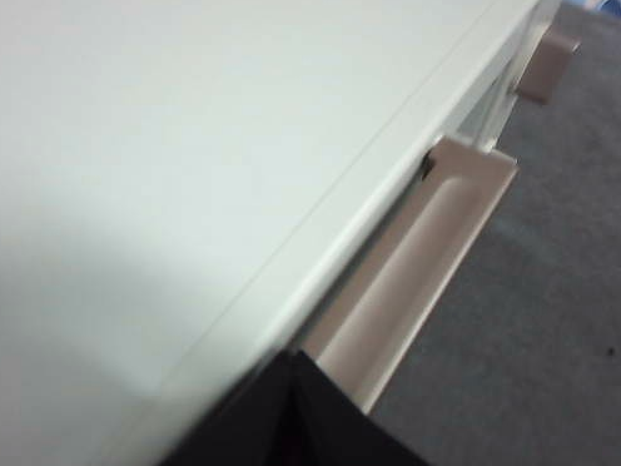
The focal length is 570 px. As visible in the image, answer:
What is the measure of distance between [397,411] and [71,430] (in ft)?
0.799

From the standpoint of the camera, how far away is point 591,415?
1.120 feet

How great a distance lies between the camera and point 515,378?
352 millimetres

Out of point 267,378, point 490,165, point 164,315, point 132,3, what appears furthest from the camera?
point 132,3

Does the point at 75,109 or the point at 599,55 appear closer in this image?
the point at 75,109

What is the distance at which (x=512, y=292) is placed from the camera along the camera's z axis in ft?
1.280

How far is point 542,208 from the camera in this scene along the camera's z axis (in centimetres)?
43.8

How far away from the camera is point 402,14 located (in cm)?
20.8

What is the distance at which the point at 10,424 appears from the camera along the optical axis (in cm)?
12.3

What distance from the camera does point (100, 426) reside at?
12.3cm

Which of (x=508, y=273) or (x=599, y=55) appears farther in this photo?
(x=599, y=55)

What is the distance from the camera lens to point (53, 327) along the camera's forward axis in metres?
0.136

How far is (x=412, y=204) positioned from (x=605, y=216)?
0.329m

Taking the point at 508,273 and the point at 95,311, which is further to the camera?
the point at 508,273

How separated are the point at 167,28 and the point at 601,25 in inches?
21.24

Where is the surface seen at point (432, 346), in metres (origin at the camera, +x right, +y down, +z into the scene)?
(0.077, 0.072, 0.361)

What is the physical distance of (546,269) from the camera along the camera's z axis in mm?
403

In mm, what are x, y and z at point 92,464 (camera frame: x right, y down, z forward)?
(-47, 49, 119)

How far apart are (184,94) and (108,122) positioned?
0.025 m

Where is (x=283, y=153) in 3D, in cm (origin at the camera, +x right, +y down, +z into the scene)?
(-0.8, -2.4, 16.9)

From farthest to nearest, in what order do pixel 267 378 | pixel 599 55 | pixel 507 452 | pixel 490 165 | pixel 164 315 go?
pixel 599 55 > pixel 507 452 > pixel 490 165 > pixel 164 315 > pixel 267 378

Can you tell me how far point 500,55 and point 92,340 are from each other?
163mm

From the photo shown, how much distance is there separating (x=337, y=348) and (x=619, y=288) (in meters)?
0.324
